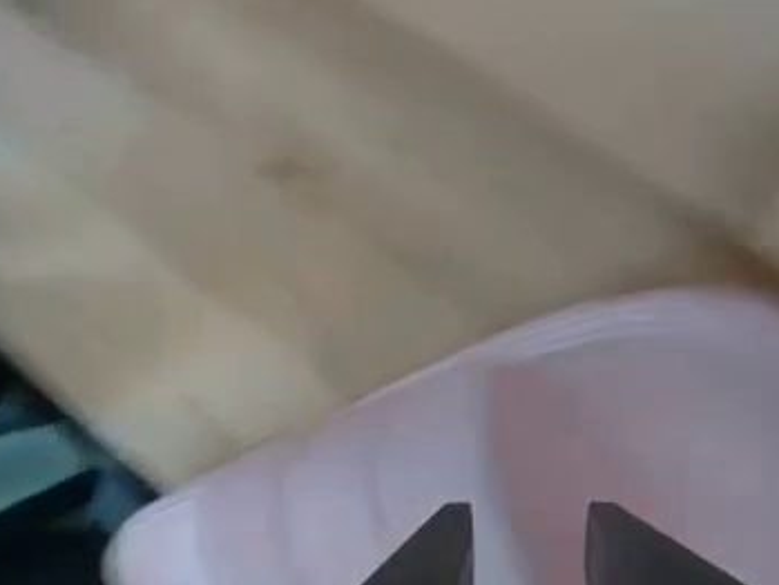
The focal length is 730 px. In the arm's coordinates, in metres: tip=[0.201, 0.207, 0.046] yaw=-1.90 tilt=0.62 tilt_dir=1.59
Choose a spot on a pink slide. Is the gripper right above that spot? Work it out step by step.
Pink slide: at (666, 400)
Spot straight below the gripper: (678, 370)
Gap right in the image ≈ -0.001 m
Gap up in the image ≈ -0.007 m
Image right, in the arm's axes = (cos(yaw), sin(yaw)) = (cos(-1.90), sin(-1.90)) = (-0.323, -0.946)
Image up, in the arm's axes = (-sin(yaw), cos(yaw)) = (0.946, -0.323)
Move = gap right × image right + gap up × image up = -0.001 × (-0.323, -0.946) + (-0.007) × (0.946, -0.323) = (-0.006, 0.003) m
Goal = tip + move = (0.201, 0.207) + (-0.006, 0.003) = (0.195, 0.210) m
Distance to move = √((-0.006)² + 0.003²) = 0.007 m
Lined up (within 0.02 m)? 0.007 < 0.02, so yes
